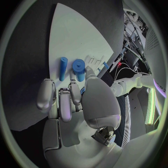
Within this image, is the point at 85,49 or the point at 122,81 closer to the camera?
the point at 85,49

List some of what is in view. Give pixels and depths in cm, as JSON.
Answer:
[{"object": "thick blue cylinder", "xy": [79, 69], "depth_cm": 11.3}]

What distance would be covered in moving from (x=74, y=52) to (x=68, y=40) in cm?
3.0

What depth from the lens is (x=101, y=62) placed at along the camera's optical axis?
239mm

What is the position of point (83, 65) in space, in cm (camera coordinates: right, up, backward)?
(0.2, 3.7, -11.5)

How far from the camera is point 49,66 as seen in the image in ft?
0.255

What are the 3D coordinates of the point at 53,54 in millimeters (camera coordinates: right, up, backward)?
(-52, 42, -68)

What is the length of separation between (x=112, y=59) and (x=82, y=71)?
17.91 inches

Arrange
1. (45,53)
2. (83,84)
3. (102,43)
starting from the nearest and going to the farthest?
1. (45,53)
2. (102,43)
3. (83,84)

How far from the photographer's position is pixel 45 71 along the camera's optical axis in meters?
0.081

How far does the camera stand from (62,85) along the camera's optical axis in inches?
6.14

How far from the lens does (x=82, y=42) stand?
9.1cm

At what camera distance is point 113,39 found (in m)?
0.159

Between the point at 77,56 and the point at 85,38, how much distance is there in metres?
0.043

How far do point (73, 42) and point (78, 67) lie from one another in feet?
0.163

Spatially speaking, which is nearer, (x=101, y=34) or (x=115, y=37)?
(x=101, y=34)

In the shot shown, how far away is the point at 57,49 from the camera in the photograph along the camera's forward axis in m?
0.068

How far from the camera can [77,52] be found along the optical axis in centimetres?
10.3
